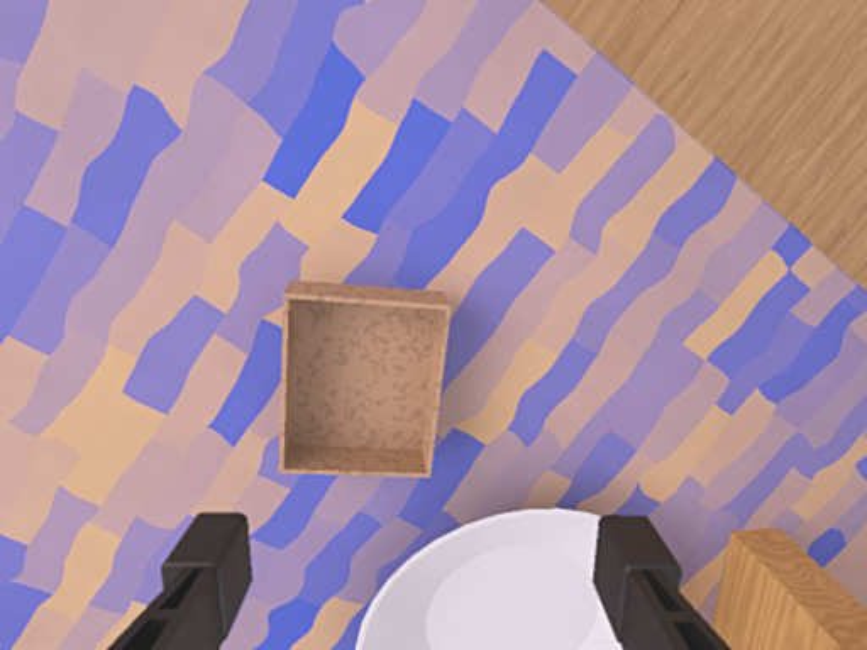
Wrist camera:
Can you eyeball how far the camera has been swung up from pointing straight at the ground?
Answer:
19 degrees
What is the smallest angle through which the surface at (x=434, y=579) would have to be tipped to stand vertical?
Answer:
64 degrees
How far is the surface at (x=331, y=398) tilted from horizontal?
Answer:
0 degrees
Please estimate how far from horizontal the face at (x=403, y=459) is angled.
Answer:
90 degrees
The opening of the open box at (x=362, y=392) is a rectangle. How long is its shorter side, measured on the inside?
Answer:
6.1 centimetres
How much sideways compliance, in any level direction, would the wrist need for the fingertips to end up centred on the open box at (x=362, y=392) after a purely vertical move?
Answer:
2.8 centimetres
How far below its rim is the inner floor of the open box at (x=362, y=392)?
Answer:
2.0 centimetres
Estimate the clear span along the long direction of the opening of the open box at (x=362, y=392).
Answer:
7.5 centimetres
